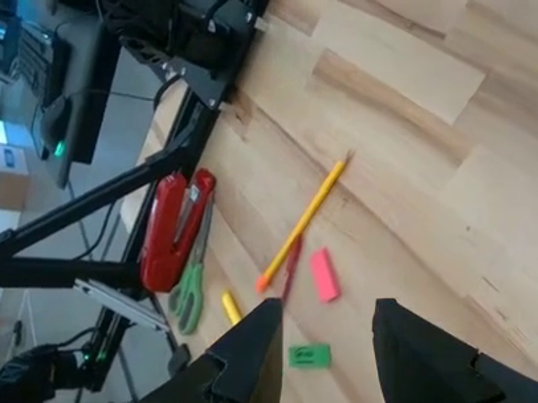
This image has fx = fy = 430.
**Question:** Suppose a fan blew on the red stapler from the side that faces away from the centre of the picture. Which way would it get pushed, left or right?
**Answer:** right

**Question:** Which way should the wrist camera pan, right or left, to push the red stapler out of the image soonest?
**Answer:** right

